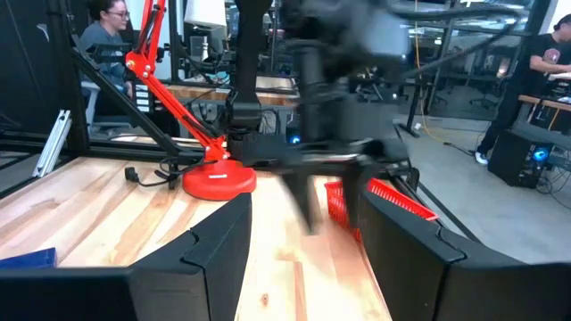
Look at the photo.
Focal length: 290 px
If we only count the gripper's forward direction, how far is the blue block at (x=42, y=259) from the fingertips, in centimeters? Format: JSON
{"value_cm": 18.0}
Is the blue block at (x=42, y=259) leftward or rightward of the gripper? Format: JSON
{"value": "left"}
